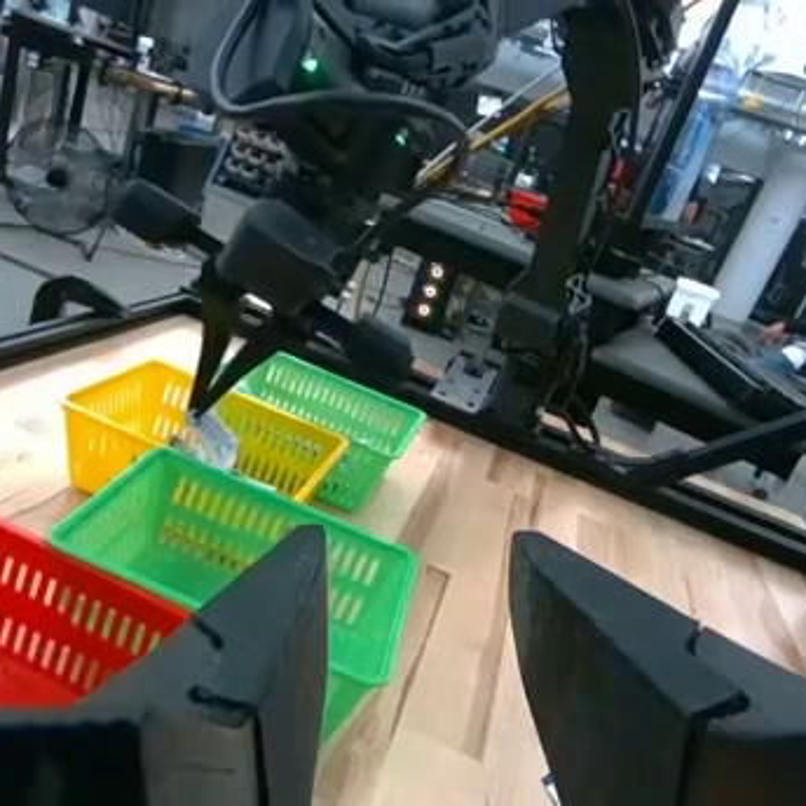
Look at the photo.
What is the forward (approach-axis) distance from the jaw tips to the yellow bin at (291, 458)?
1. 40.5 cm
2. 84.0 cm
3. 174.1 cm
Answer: 1. 40.5 cm
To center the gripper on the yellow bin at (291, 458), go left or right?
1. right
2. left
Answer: 2. left
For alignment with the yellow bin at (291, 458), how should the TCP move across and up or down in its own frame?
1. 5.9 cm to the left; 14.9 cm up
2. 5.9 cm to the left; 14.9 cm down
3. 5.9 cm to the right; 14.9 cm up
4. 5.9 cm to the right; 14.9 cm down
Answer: 2. 5.9 cm to the left; 14.9 cm down
